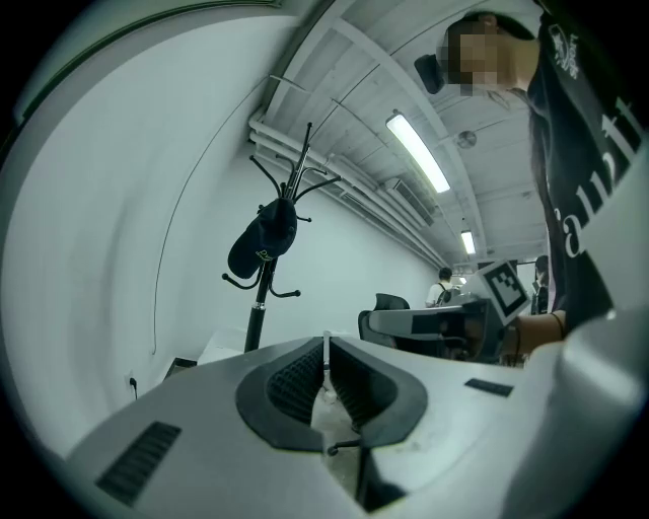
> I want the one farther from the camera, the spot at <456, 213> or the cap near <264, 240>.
the spot at <456, 213>
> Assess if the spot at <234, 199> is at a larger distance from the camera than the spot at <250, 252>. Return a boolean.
true
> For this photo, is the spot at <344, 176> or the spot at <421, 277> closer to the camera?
the spot at <344, 176>
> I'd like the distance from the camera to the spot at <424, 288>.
~3.48 m
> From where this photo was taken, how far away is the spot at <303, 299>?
~1.80 m
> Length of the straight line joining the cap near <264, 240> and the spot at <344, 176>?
~1.72 m
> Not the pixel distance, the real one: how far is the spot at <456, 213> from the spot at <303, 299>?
~2.99 m
